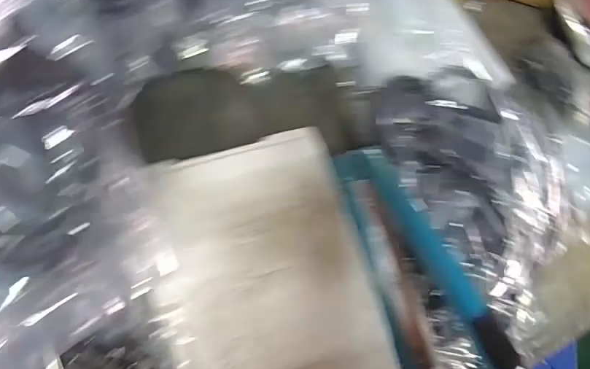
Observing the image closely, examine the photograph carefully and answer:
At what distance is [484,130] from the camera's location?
2.629 ft

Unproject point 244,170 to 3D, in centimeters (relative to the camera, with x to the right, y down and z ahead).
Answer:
(-6.5, -1.8, 57.8)

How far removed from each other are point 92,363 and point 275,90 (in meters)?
0.48

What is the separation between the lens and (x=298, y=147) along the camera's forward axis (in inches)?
24.53

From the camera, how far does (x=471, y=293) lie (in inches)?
19.75

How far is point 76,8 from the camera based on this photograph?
412 millimetres

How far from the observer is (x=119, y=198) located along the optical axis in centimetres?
39.1

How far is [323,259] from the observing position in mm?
586

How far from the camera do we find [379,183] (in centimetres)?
61.9

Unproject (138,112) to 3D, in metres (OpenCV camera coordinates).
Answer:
(-0.232, -0.110, 0.637)

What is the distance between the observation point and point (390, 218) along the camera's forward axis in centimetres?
60.9

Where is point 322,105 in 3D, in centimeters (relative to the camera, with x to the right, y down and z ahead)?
(4.7, -12.9, 72.5)

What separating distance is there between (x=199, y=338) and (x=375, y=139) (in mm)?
404

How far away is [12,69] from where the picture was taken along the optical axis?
1.172 feet
